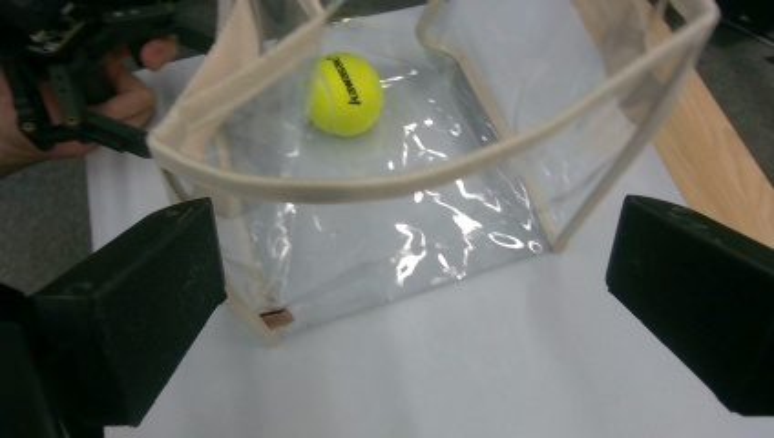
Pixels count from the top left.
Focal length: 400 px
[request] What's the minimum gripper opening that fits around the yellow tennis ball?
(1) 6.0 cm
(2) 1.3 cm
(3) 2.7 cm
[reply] (1) 6.0 cm
